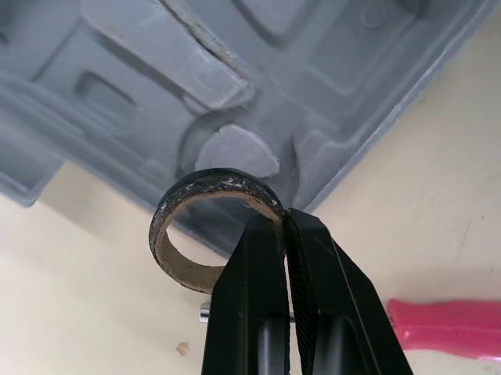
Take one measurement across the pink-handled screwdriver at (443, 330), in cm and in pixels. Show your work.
Actual size ≈ 2.1 cm
Opposite edges: (443, 301), (443, 351)
Apparent size = 351 - 301 = 50 px
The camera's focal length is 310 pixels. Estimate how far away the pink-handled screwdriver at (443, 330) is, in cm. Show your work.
Depth = focal length * actual size / apparent size = 310 * 2.1 / 50 = 13.0 cm
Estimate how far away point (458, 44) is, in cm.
9.1
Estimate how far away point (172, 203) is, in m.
0.082
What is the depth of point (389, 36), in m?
0.096
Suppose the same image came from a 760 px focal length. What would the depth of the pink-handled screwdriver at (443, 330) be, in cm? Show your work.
Depth = focal length * actual size / apparent size = 760 * 2.1 / 50 = 31.9 cm
